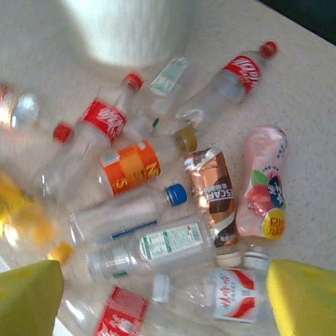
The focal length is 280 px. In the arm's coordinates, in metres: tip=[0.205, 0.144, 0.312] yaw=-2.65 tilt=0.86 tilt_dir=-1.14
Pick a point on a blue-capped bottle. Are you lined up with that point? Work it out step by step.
Blue-capped bottle: at (124, 213)
Where the gripper would land, going straight down: (147, 282)
Error right in the picture ≈ -0.033 m
Error up in the picture ≈ 0.083 m
Picture right, in the arm's axes = (cos(yaw), sin(yaw)) = (cos(-2.65), sin(-2.65)) = (-0.882, -0.472)
Picture up, in the arm's axes = (-sin(yaw), cos(yaw)) = (0.472, -0.882)
Move = error right * picture right + error up * picture up = -0.033 * (-0.882, -0.472) + 0.083 * (0.472, -0.882) = (0.068, -0.058) m
Goal = tip + move = (0.205, 0.144) + (0.068, -0.058) = (0.273, 0.086) m
Distance to move = sqrt(0.068^2 + (-0.058)^2) = 0.089 m
Lined up (within 0.02 m)? 0.089 >= 0.02, so no
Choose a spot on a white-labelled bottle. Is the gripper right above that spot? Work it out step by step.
White-labelled bottle: at (229, 294)
Where the gripper would land, going straight down: (147, 282)
Error right in the picture ≈ 0.093 m
Error up in the picture ≈ -0.015 m
Picture right, in the arm's axes = (cos(yaw), sin(yaw)) = (cos(-2.65), sin(-2.65)) = (-0.882, -0.472)
Picture up, in the arm's axes = (-sin(yaw), cos(yaw)) = (0.472, -0.882)
Move = error right * picture right + error up * picture up = 0.093 * (-0.882, -0.472) + (-0.015) * (0.472, -0.882) = (-0.089, -0.031) m
Goal = tip + move = (0.205, 0.144) + (-0.089, -0.031) = (0.116, 0.113) m
Distance to move = sqrt((-0.089)^2 + (-0.031)^2) = 0.094 m
Lined up (within 0.02 m)? 0.094 >= 0.02, so no
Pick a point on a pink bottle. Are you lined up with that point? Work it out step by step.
Pink bottle: at (264, 189)
Where the gripper would land, going straight down: (147, 282)
Error right in the picture ≈ 0.153 m
Error up in the picture ≈ 0.113 m
Picture right, in the arm's axes = (cos(yaw), sin(yaw)) = (cos(-2.65), sin(-2.65)) = (-0.882, -0.472)
Picture up, in the arm's axes = (-sin(yaw), cos(yaw)) = (0.472, -0.882)
Move = error right * picture right + error up * picture up = 0.153 * (-0.882, -0.472) + 0.113 * (0.472, -0.882) = (-0.082, -0.172) m
Goal = tip + move = (0.205, 0.144) + (-0.082, -0.172) = (0.123, -0.028) m
Distance to move = sqrt((-0.082)^2 + (-0.172)^2) = 0.191 m
Lined up (within 0.02 m)? 0.191 >= 0.02, so no
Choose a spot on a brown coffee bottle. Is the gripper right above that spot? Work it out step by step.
Brown coffee bottle: at (211, 192)
Where the gripper would land, going straight down: (147, 282)
Error right in the picture ≈ 0.083 m
Error up in the picture ≈ 0.111 m
Picture right, in the arm's axes = (cos(yaw), sin(yaw)) = (cos(-2.65), sin(-2.65)) = (-0.882, -0.472)
Picture up, in the arm's axes = (-sin(yaw), cos(yaw)) = (0.472, -0.882)
Move = error right * picture right + error up * picture up = 0.083 * (-0.882, -0.472) + 0.111 * (0.472, -0.882) = (-0.021, -0.137) m
Goal = tip + move = (0.205, 0.144) + (-0.021, -0.137) = (0.184, 0.007) m
Distance to move = sqrt((-0.021)^2 + (-0.137)^2) = 0.139 m
Lined up (within 0.02 m)? 0.139 >= 0.02, so no
